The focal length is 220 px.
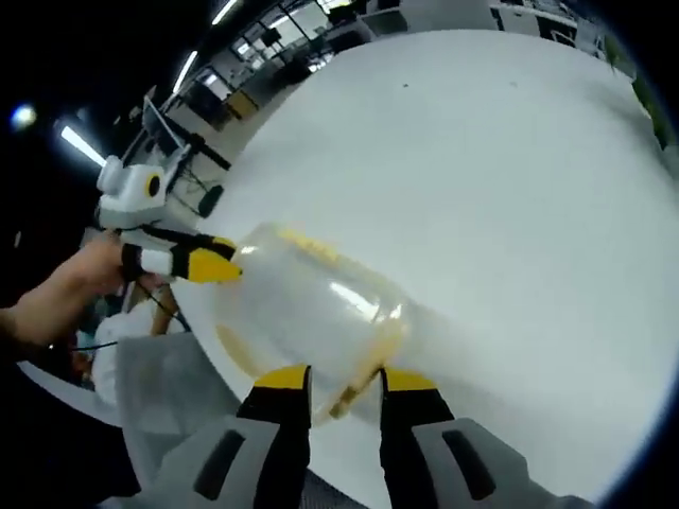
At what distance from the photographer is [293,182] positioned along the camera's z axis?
13.99 inches

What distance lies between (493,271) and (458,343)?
0.221 ft

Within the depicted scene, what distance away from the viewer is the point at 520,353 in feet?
0.409

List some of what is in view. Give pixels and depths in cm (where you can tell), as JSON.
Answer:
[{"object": "yellow latch", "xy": [355, 392]}, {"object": "table", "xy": [509, 191], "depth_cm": 17.4}]

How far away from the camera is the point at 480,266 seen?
169 mm

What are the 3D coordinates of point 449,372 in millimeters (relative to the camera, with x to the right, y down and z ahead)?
(85, 90, 150)

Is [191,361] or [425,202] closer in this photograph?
[425,202]

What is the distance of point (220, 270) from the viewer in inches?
6.94

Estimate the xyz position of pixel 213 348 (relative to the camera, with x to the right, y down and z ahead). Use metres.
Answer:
(-0.209, 0.141, 0.301)

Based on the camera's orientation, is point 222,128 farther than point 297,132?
Yes

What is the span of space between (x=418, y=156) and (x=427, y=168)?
2.5 centimetres

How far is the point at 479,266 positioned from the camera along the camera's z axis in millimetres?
170

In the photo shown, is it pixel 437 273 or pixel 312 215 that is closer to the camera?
pixel 437 273

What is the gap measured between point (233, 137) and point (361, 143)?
165.97 inches

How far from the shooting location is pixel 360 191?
271mm

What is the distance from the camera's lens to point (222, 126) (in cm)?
388.5

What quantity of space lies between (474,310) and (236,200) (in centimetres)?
48.6

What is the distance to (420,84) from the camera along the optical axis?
0.316 metres
